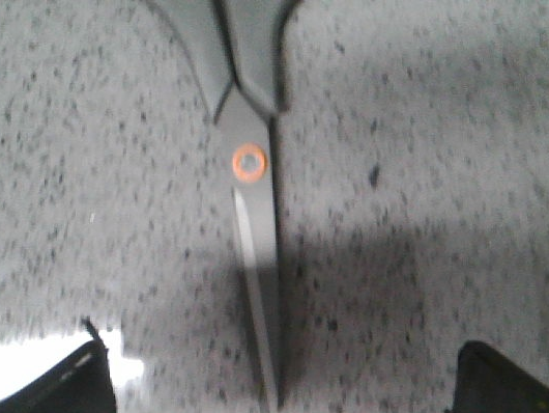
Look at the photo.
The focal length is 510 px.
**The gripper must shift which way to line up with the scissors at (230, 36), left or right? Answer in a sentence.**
Relative to my fingers, the scissors at (230, 36) is on my left.

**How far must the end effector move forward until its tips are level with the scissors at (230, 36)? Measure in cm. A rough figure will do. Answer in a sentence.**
The along-axis distance from the fingertips to the scissors at (230, 36) works out to 8 centimetres.

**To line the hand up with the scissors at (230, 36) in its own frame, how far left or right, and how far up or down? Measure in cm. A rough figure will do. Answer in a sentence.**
It's 2 centimetres left and 7 centimetres up in the gripper's frame.

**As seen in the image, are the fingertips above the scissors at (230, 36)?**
No.

